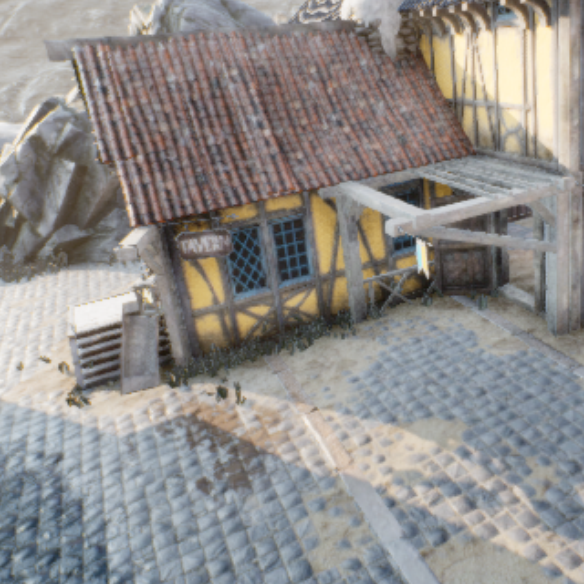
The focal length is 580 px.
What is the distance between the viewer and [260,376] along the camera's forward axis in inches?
419

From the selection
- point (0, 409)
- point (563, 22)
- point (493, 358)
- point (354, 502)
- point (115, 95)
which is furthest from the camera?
point (0, 409)

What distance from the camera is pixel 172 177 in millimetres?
10110

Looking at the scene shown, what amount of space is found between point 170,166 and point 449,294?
6167 millimetres

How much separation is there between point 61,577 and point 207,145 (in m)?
6.62

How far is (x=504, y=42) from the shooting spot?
9.48 meters

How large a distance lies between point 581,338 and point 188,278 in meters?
7.02

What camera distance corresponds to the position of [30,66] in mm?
56533

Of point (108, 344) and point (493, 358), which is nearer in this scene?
point (493, 358)

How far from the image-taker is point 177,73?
1089cm

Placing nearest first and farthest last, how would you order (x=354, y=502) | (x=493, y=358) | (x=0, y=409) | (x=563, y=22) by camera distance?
(x=354, y=502), (x=563, y=22), (x=493, y=358), (x=0, y=409)

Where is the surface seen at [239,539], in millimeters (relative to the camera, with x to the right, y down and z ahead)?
(-532, 2846, 7413)

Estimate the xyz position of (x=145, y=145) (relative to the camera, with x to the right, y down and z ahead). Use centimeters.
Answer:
(-243, -255, 1027)

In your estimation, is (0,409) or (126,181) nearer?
(126,181)

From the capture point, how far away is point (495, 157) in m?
10.6

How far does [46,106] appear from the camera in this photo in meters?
19.1

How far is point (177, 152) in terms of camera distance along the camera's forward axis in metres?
10.3

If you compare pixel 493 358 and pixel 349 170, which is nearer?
pixel 493 358

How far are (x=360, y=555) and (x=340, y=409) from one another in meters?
2.74

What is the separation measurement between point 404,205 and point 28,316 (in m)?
10.2

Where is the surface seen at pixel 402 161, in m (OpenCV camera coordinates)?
(2.16, -2.54, 10.91)

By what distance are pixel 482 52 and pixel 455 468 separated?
7351mm

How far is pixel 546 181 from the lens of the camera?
8.90 m
